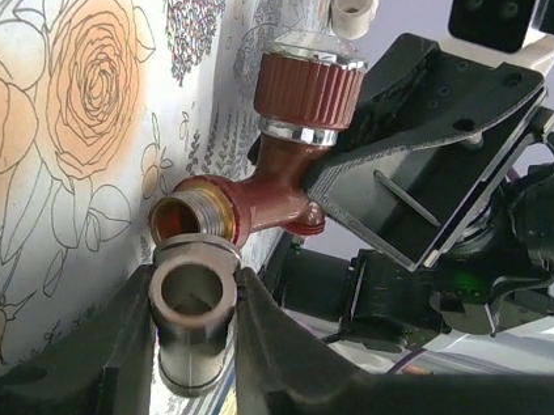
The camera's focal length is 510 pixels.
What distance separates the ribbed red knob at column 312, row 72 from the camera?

7 inches.

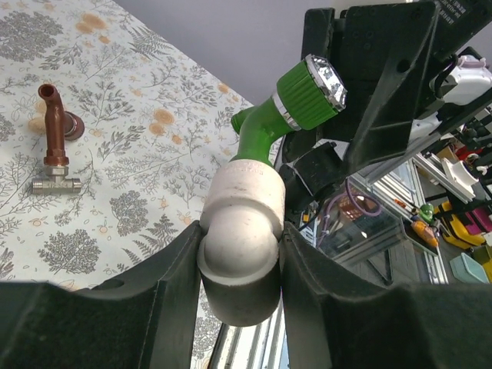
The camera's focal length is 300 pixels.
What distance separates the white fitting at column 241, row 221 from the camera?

4 inches.

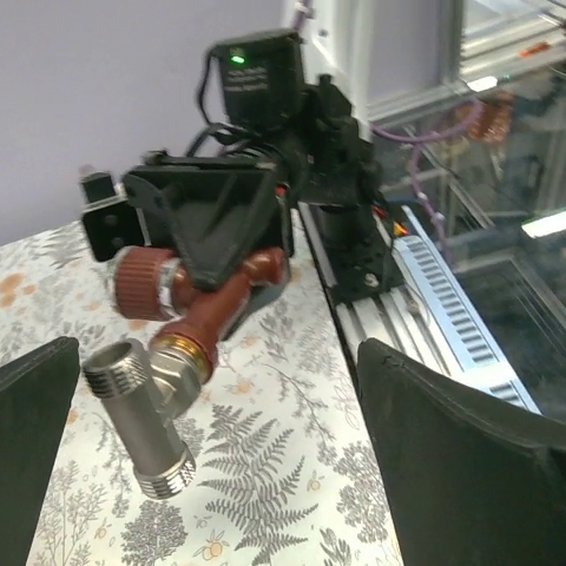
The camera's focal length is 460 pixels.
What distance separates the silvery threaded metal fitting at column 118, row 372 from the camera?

5 inches.

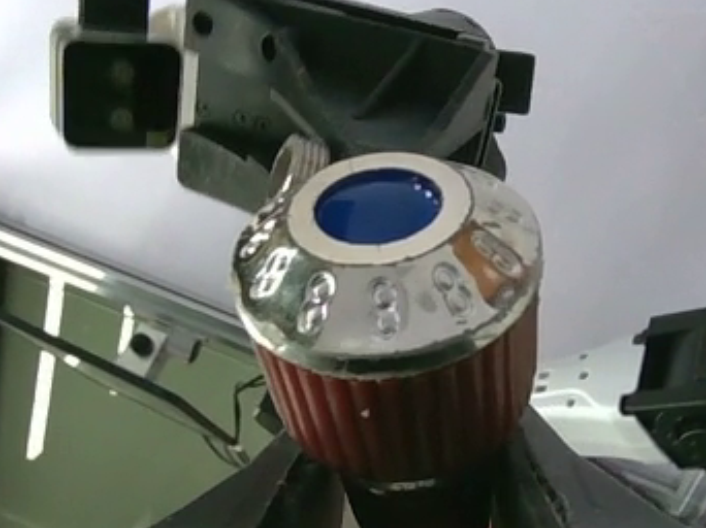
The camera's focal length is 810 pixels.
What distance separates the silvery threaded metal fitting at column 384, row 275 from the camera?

4 inches.

